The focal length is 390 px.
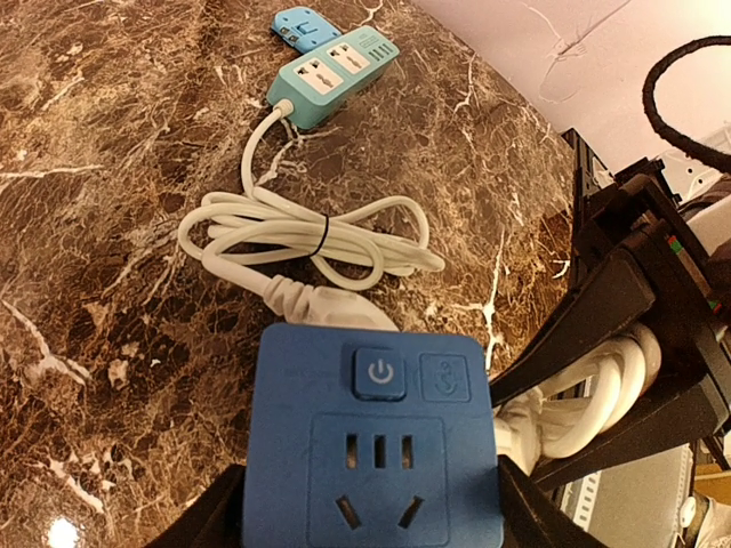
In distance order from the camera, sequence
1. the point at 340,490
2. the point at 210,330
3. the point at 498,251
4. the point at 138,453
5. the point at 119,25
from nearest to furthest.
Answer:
the point at 340,490, the point at 138,453, the point at 210,330, the point at 119,25, the point at 498,251

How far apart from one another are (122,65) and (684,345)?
1.228ft

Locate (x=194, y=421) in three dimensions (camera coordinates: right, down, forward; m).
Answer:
(-0.090, 0.082, 0.196)

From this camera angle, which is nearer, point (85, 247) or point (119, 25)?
point (85, 247)

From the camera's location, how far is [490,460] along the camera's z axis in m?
0.08

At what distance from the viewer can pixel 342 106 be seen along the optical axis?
33.3cm

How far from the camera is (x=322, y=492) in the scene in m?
0.07

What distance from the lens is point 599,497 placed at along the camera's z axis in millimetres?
334

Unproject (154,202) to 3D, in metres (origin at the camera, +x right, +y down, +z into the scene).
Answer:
(-0.128, -0.046, 0.225)

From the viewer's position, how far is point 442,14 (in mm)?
535

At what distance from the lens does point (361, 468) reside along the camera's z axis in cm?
7.8

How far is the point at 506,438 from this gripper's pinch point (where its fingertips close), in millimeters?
49

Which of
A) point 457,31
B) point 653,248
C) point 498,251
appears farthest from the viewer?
point 457,31

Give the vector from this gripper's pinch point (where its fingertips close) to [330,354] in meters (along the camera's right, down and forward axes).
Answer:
(-0.008, -0.035, 0.000)

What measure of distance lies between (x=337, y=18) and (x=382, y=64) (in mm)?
120

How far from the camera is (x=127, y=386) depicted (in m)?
0.18

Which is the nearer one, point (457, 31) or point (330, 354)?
point (330, 354)

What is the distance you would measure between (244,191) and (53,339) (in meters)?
0.16

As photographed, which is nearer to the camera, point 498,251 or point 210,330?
point 210,330

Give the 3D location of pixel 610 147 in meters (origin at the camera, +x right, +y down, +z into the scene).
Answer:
(0.492, -0.247, 0.620)

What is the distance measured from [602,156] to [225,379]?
0.76 metres

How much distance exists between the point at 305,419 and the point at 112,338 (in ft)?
0.54

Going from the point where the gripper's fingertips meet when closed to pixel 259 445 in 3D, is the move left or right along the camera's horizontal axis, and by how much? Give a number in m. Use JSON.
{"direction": "left", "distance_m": 0.023}

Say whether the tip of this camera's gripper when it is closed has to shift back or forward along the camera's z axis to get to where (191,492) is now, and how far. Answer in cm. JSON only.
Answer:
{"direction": "forward", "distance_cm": 8.8}

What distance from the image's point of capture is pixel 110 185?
21.3 centimetres

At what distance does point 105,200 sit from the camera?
0.21 m

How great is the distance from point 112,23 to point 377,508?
38.4 cm
